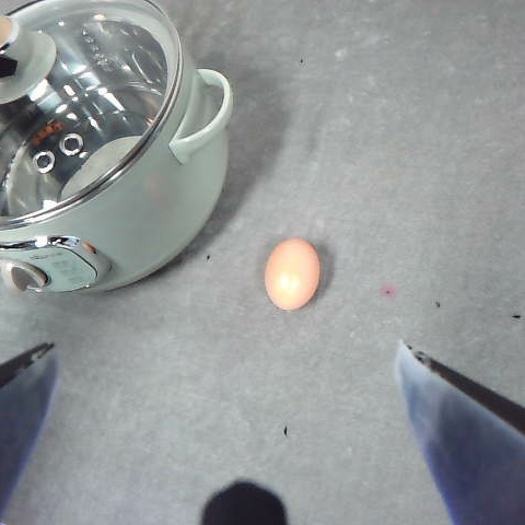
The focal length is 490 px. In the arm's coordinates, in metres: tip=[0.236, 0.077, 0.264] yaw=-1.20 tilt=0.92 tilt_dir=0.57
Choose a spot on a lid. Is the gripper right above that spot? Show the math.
Lid: pixel (9, 150)
Where the gripper would land: (323, 473)
Error right in the image ≈ -0.255 m
Error up in the image ≈ 0.268 m
Image right, in the arm's axes = (cos(yaw), sin(yaw)) = (cos(-1.20), sin(-1.20)) = (0.362, -0.932)
Image up, in the arm's axes = (-sin(yaw), cos(yaw)) = (0.932, 0.362)
Move = error right × image right + error up × image up = -0.255 × (0.362, -0.932) + 0.268 × (0.932, 0.362) = (0.157, 0.335) m
New position = tip + move = (0.236, 0.077) + (0.157, 0.335) = (0.393, 0.412) m
Distance to move = √(0.157² + 0.335²) = 0.370 m
Lined up (within 0.02 m)? 0.370 ≥ 0.02, so no
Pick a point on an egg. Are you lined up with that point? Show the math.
Egg: pixel (291, 276)
Where the gripper would land: (323, 473)
Error right in the image ≈ -0.009 m
Error up in the image ≈ 0.133 m
Image right, in the arm's axes = (cos(yaw), sin(yaw)) = (cos(-1.20), sin(-1.20)) = (0.362, -0.932)
Image up, in the arm's axes = (-sin(yaw), cos(yaw)) = (0.932, 0.362)
Move = error right × image right + error up × image up = -0.009 × (0.362, -0.932) + 0.133 × (0.932, 0.362) = (0.121, 0.057) m
New position = tip + move = (0.236, 0.077) + (0.121, 0.057) = (0.357, 0.134) m
Distance to move = √(0.121² + 0.057²) = 0.134 m
Lined up (within 0.02 m)? 0.134 ≥ 0.02, so no
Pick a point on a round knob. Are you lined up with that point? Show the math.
Round knob: pixel (22, 276)
Where the gripper would land: (323, 473)
Error right in the image ≈ -0.208 m
Error up in the image ≈ 0.132 m
Image right, in the arm's axes = (cos(yaw), sin(yaw)) = (cos(-1.20), sin(-1.20)) = (0.362, -0.932)
Image up, in the arm's axes = (-sin(yaw), cos(yaw)) = (0.932, 0.362)
Move = error right × image right + error up × image up = -0.208 × (0.362, -0.932) + 0.132 × (0.932, 0.362) = (0.048, 0.242) m
New position = tip + move = (0.236, 0.077) + (0.048, 0.242) = (0.284, 0.319) m
Distance to move = √(0.048² + 0.242²) = 0.247 m
Lined up (within 0.02 m)? 0.247 ≥ 0.02, so no
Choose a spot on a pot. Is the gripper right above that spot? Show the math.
Pot: pixel (72, 170)
Where the gripper would land: (323, 473)
Error right in the image ≈ -0.223 m
Error up in the image ≈ 0.281 m
Image right, in the arm's axes = (cos(yaw), sin(yaw)) = (cos(-1.20), sin(-1.20)) = (0.362, -0.932)
Image up, in the arm's axes = (-sin(yaw), cos(yaw)) = (0.932, 0.362)
Move = error right × image right + error up × image up = -0.223 × (0.362, -0.932) + 0.281 × (0.932, 0.362) = (0.181, 0.310) m
New position = tip + move = (0.236, 0.077) + (0.181, 0.310) = (0.417, 0.387) m
Distance to move = √(0.181² + 0.310²) = 0.359 m
Lined up (within 0.02 m)? 0.359 ≥ 0.02, so no
